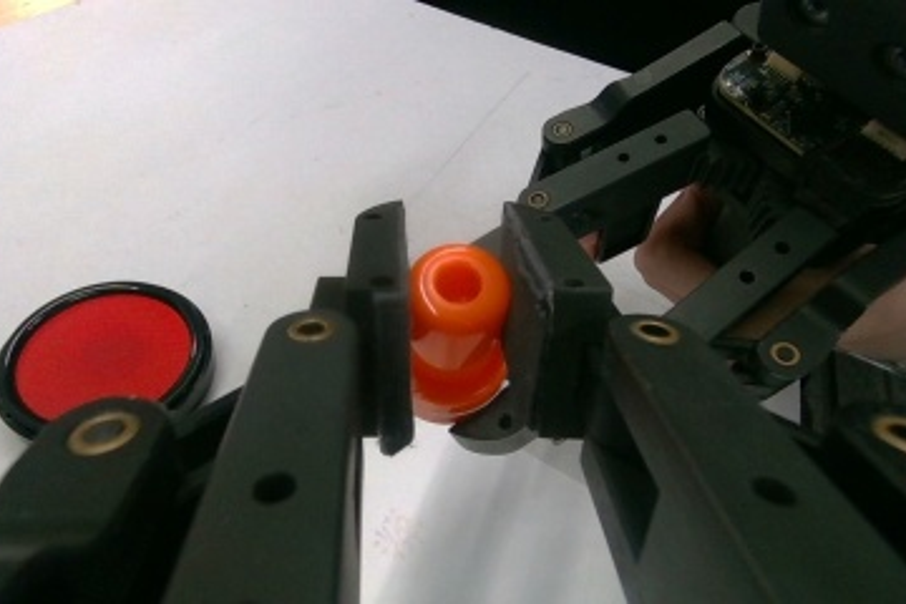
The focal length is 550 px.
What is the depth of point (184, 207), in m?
0.26
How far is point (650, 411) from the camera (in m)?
0.06
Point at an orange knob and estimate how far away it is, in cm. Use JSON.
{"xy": [461, 288], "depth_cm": 10.2}
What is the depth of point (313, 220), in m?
0.27
